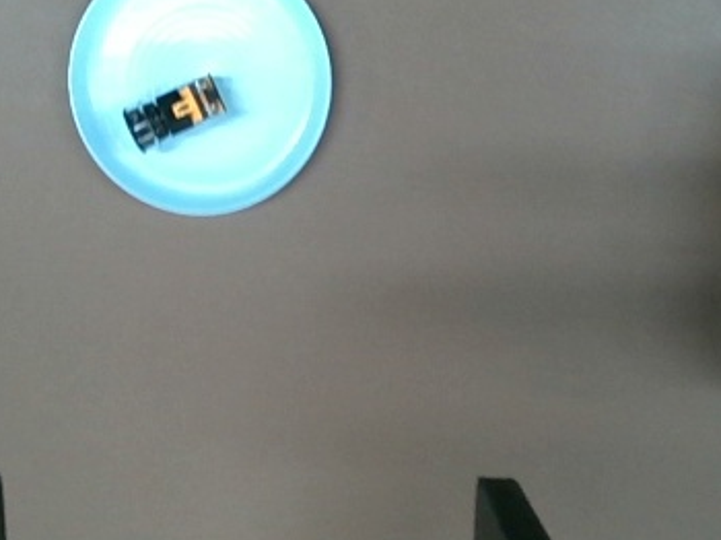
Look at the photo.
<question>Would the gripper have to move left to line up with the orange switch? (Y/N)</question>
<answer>Y</answer>
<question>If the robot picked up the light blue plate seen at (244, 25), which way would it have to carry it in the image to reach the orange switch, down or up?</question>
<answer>down</answer>
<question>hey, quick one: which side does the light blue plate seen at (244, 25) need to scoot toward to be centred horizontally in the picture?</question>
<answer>right</answer>
